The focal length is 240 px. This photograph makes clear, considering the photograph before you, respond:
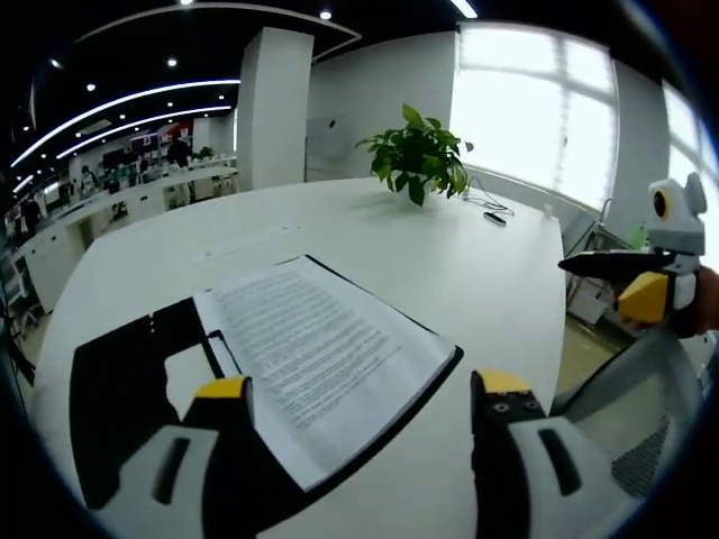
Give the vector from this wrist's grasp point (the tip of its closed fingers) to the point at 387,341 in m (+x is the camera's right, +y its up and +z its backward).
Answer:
(0.024, -0.021, -0.135)

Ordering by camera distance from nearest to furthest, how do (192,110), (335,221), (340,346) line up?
1. (340,346)
2. (335,221)
3. (192,110)

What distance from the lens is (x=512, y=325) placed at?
29.8 cm

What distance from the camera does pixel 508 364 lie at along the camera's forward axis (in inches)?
9.17

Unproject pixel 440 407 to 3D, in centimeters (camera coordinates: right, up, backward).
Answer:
(7.6, -13.3, -19.1)

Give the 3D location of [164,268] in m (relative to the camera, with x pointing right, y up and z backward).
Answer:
(-0.399, 0.000, -0.354)

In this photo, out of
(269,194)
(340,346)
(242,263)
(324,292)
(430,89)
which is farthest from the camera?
(430,89)

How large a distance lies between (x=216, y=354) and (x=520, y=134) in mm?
2489

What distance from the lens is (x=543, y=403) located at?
0.174 meters

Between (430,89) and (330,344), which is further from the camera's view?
(430,89)

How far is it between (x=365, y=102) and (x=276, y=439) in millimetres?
3386

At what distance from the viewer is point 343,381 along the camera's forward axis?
20.3 centimetres

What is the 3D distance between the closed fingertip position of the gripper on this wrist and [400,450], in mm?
104

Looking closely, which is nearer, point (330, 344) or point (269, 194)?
point (330, 344)

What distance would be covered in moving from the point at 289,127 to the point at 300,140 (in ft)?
0.835

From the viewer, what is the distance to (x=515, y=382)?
0.273 feet

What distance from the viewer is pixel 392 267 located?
0.422 metres

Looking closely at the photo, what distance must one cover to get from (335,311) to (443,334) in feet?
0.461

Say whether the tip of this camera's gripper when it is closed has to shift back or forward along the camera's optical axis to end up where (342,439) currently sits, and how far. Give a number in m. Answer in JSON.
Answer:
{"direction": "forward", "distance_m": 0.036}

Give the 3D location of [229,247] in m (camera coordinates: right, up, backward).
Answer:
(-0.284, 0.046, -0.449)

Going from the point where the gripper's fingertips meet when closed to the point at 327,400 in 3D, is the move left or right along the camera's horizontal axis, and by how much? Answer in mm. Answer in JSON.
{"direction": "left", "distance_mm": 34}

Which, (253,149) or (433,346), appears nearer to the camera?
(433,346)

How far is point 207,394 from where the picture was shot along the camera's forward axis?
0.244ft

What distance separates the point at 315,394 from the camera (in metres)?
0.187

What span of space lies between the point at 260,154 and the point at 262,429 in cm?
285.3

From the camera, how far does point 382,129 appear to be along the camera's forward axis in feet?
8.388

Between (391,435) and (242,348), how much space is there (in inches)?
6.85
